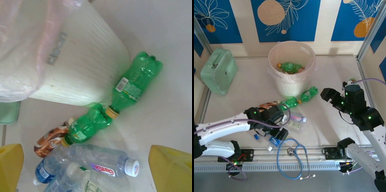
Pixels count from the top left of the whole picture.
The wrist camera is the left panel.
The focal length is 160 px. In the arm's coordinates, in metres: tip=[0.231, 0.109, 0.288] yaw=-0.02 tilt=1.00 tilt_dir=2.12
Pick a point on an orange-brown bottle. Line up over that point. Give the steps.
Orange-brown bottle: at (51, 140)
Where the gripper would land: (179, 149)
Offset right in the image ≈ -0.322 m
Offset up in the image ≈ 0.025 m
Image right, in the arm's axes = (cos(yaw), sin(yaw)) = (cos(-0.02), sin(-0.02)) = (1.000, -0.020)
Image up, in the arm's axes = (-sin(yaw), cos(yaw)) = (0.020, 1.000)
Move = offset right · image right + offset up · image up = -0.322 · (1.000, -0.020) + 0.025 · (0.020, 1.000) = (-0.322, 0.031) m
Target = tip + move = (0.231, 0.109) + (-0.322, 0.031) = (-0.091, 0.140) m
Distance to move = √((-0.322)² + 0.031²) = 0.323 m
Lined up before the move (within 0.02 m)? 0.323 ≥ 0.02, so no
